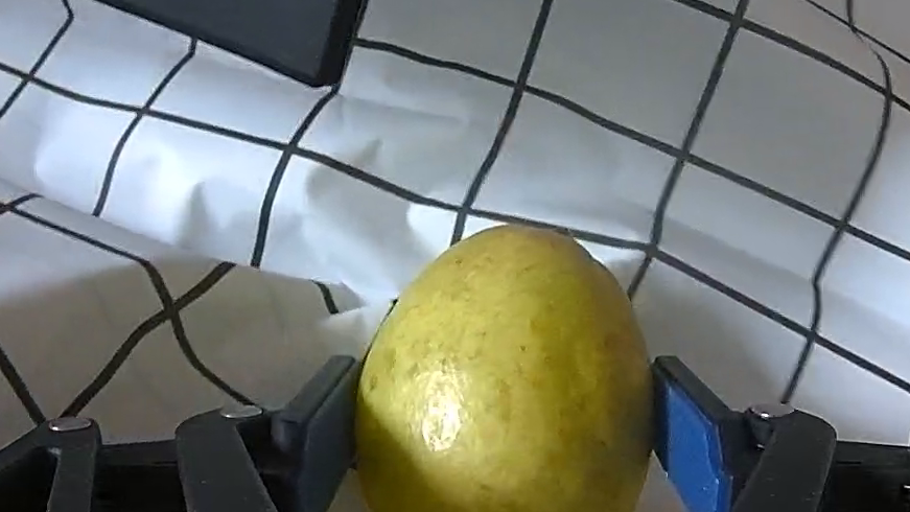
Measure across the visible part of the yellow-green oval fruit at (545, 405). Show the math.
Real size ≈ 5.0 cm
Opposite edges: (355, 405), (652, 405)
Apparent size = 652 - 355 = 297 px
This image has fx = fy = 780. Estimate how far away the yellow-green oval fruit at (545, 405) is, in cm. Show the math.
Depth = focal length × real size / apparent size = 780 × 5.0 / 297 = 13.1 cm
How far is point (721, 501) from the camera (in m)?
0.100
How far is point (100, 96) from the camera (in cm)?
20.1
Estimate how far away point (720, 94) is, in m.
0.194
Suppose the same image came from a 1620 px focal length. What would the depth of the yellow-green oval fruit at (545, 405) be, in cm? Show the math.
Depth = focal length × real size / apparent size = 1620 × 5.0 / 297 = 27.3 cm
